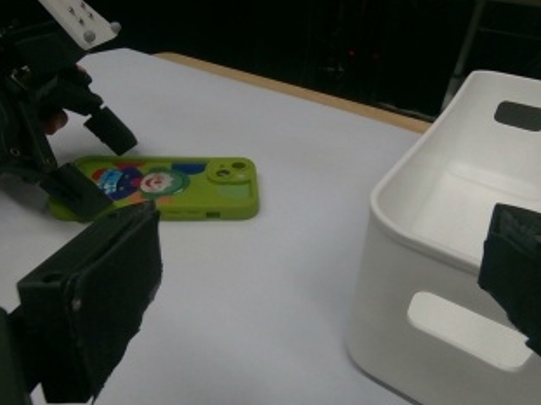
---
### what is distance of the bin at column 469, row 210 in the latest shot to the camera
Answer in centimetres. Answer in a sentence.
The bin at column 469, row 210 in the latest shot appears at a camera distance of 30.3 centimetres.

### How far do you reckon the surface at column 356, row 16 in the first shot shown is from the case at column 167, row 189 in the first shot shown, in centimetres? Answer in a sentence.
The vector from the surface at column 356, row 16 in the first shot shown to the case at column 167, row 189 in the first shot shown has a length of 189.1 centimetres.

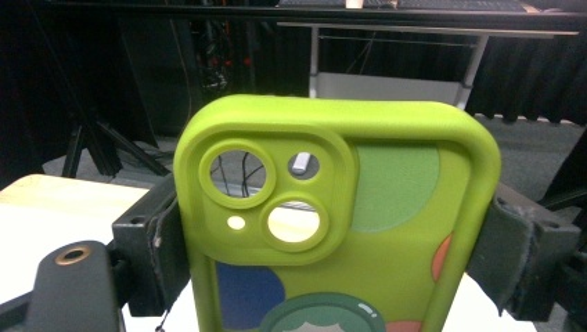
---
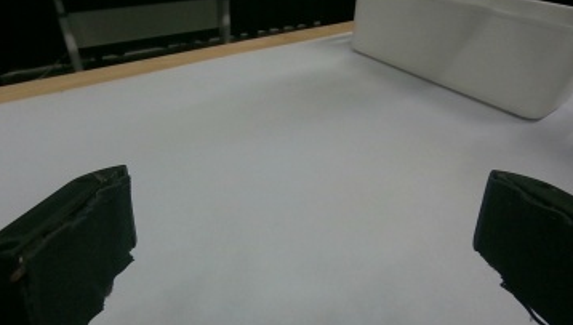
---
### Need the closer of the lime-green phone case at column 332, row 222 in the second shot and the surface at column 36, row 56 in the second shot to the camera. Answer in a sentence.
Looking at the lime-green phone case at column 332, row 222 in the second shot and the surface at column 36, row 56 in the second shot, the camera sits closer to the lime-green phone case at column 332, row 222 in the second shot.

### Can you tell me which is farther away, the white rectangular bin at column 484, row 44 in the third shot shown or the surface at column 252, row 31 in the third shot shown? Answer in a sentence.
Of the pair the white rectangular bin at column 484, row 44 in the third shot shown and the surface at column 252, row 31 in the third shot shown, the one farther out is the surface at column 252, row 31 in the third shot shown.

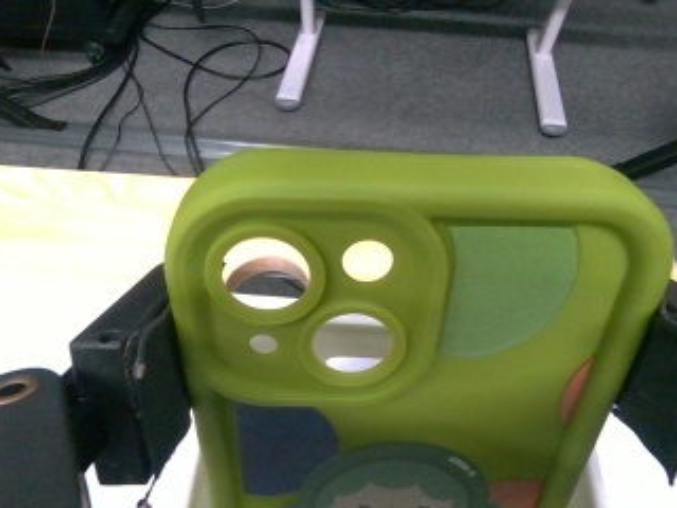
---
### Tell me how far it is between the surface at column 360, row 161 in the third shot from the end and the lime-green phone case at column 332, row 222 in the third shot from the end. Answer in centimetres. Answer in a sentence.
The vector from the surface at column 360, row 161 in the third shot from the end to the lime-green phone case at column 332, row 222 in the third shot from the end has a length of 1.6 centimetres.

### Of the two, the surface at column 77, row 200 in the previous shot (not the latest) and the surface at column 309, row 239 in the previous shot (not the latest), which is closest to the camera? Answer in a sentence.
Between the surface at column 309, row 239 in the previous shot (not the latest) and the surface at column 77, row 200 in the previous shot (not the latest), the nearer to the camera turns out to be the surface at column 77, row 200 in the previous shot (not the latest).

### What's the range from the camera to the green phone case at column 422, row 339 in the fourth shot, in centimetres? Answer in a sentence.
Measured from the camera, the green phone case at column 422, row 339 in the fourth shot is 7.4 centimetres away.

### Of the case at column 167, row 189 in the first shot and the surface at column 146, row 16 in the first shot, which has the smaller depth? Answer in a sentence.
Measured from the camera, the closer of the case at column 167, row 189 in the first shot and the surface at column 146, row 16 in the first shot is the case at column 167, row 189 in the first shot.

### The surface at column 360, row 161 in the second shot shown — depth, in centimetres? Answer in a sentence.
From where the picture was taken, the surface at column 360, row 161 in the second shot shown is about 7.1 centimetres away.

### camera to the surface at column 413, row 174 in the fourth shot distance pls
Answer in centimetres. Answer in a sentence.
The scene depth at the surface at column 413, row 174 in the fourth shot is 6.7 centimetres.

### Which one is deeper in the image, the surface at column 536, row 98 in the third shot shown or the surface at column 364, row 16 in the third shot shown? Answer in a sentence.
Looking at the surface at column 364, row 16 in the third shot shown and the surface at column 536, row 98 in the third shot shown, the one further back is the surface at column 364, row 16 in the third shot shown.

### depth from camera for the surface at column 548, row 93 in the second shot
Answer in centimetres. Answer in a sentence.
The distance from the camera to the surface at column 548, row 93 in the second shot comes out to 182.1 centimetres.

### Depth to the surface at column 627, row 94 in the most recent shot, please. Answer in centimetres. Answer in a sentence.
The camera sees the surface at column 627, row 94 in the most recent shot at a depth of 139.6 centimetres.

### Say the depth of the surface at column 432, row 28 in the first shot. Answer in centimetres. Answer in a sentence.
Seen from the camera, the surface at column 432, row 28 in the first shot lies at a depth of 166.3 centimetres.

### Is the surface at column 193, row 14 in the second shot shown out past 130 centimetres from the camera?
no

